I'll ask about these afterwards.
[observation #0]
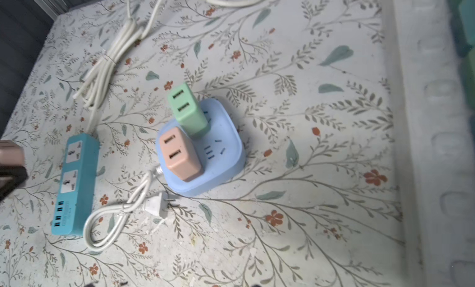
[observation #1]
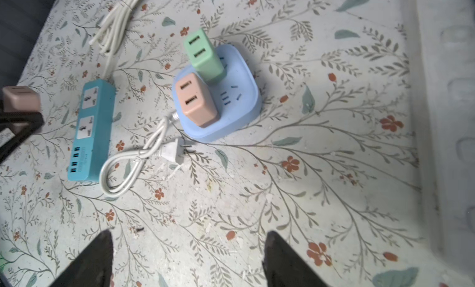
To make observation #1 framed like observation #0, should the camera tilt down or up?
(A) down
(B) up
(B)
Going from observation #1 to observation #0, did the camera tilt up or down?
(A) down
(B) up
(B)
